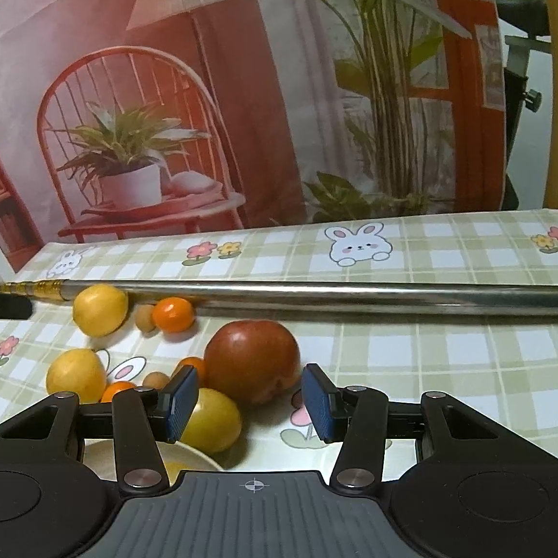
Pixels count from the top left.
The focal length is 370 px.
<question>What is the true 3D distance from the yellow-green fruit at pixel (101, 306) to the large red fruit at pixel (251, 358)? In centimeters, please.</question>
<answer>19.4 centimeters</answer>
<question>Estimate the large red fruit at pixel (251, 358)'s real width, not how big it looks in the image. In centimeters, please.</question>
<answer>6.8 centimeters</answer>
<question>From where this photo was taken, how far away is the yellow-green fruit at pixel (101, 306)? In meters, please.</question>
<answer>0.358 meters</answer>
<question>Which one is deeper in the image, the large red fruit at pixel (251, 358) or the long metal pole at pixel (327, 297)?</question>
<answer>the long metal pole</answer>
